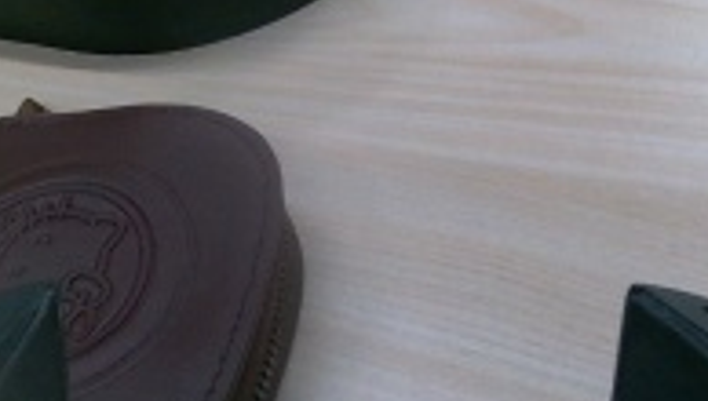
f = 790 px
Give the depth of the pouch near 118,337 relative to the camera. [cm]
roughly 14 cm
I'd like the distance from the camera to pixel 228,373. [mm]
roughly 137 mm
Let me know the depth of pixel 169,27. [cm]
roughly 23 cm
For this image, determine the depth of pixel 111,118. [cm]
roughly 18 cm
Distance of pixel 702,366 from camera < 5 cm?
nope
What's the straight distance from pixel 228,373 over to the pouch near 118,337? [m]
roughly 0.02 m
